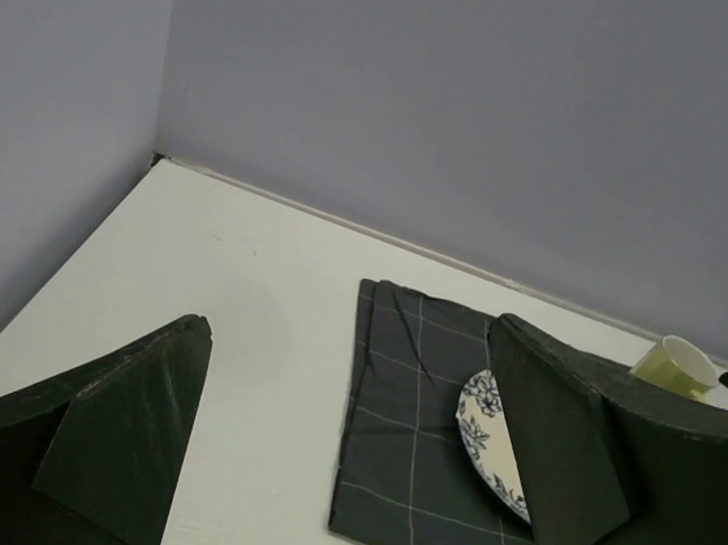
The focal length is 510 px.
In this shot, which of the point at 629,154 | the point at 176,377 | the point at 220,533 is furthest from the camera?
the point at 629,154

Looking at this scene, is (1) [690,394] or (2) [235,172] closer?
(1) [690,394]

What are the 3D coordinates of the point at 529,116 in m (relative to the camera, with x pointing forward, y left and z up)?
(0.699, -0.230, 0.217)

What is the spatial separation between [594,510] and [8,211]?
1.758 feet

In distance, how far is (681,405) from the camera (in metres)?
0.08

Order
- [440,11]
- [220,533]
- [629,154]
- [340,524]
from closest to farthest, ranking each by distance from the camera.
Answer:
1. [220,533]
2. [340,524]
3. [440,11]
4. [629,154]

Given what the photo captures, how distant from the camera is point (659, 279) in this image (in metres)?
0.84

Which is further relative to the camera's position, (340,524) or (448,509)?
(448,509)

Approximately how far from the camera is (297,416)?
512 millimetres

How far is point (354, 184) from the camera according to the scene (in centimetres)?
78.8

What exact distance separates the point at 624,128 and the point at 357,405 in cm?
52.5

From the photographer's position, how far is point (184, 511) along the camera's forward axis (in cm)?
40.8

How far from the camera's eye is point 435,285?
0.77 m

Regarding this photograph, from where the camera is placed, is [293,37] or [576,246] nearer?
[293,37]

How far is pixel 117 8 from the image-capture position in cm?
52.6

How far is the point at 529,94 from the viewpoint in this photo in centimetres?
68.1

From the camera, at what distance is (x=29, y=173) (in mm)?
476

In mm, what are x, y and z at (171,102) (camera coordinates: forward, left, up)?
(735, 280, 248)

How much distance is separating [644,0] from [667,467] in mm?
710

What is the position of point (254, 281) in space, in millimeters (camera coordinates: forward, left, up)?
(636, 136, -11)

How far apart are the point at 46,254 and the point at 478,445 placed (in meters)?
0.52

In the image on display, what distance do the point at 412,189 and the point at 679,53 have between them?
39.0 centimetres

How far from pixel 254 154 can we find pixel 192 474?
490mm
